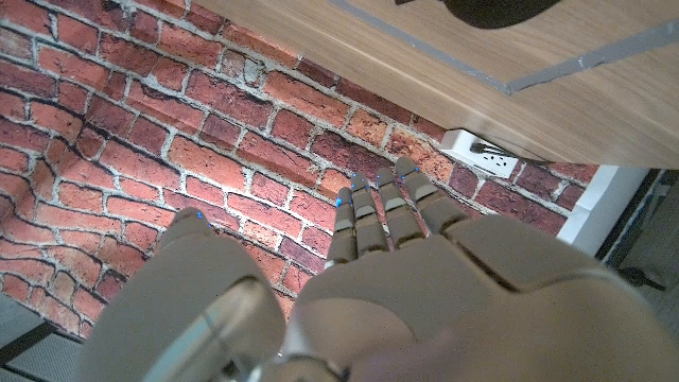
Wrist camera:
- camera range gap the spot at x=58, y=317 over the spot at x=136, y=76: 4.2 in.
- depth at the spot at x=102, y=50: 22.6 in.
- depth reading for the spot at x=270, y=267: 23.6 in.
- the spot at x=254, y=202 / the spot at x=270, y=267 distance: 6.6 in.
- the spot at x=420, y=137 z distance from camera: 21.4 in.
- the spot at x=285, y=129 depth from viewpoint: 20.1 in.
- the spot at x=254, y=202 depth from viewpoint: 21.1 in.
